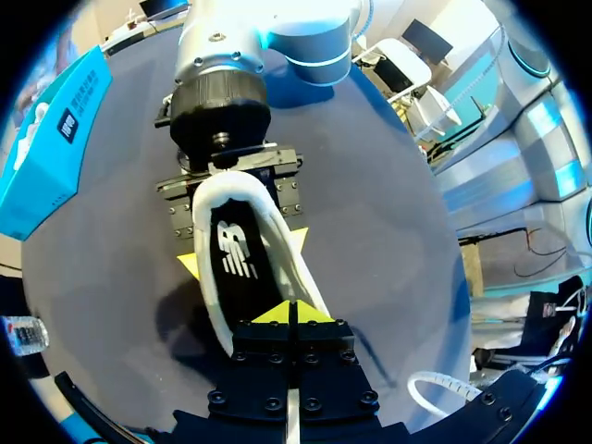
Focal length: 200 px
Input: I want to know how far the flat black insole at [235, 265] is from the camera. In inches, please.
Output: 6.5
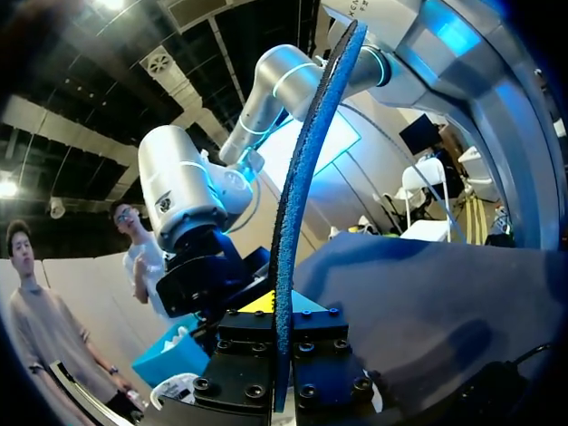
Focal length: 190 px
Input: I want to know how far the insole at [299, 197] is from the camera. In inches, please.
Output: 2.6
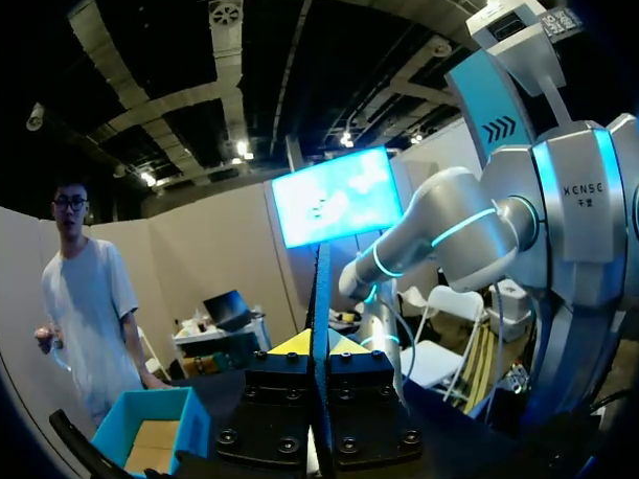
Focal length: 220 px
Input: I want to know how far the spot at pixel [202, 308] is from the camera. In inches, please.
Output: 79.8
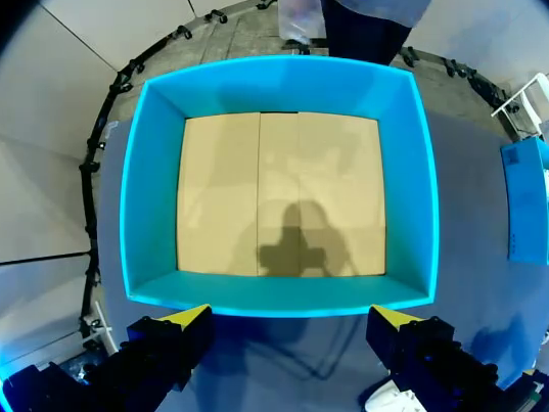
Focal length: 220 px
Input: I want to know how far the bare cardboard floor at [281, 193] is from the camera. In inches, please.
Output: 13.5
